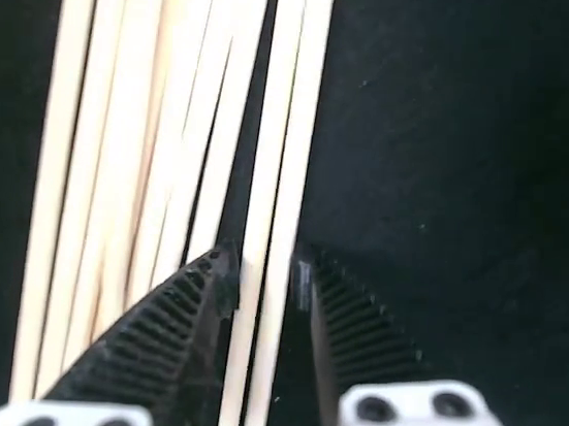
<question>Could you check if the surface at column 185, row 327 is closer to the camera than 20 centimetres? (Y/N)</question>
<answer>Y.</answer>
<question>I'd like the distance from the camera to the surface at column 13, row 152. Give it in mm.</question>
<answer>109 millimetres.</answer>
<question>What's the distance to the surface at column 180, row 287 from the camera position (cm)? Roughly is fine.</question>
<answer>11 centimetres.</answer>
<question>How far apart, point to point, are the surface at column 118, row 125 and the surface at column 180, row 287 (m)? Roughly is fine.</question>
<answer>0.04 metres.</answer>
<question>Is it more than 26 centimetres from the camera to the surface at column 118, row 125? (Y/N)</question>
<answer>N.</answer>
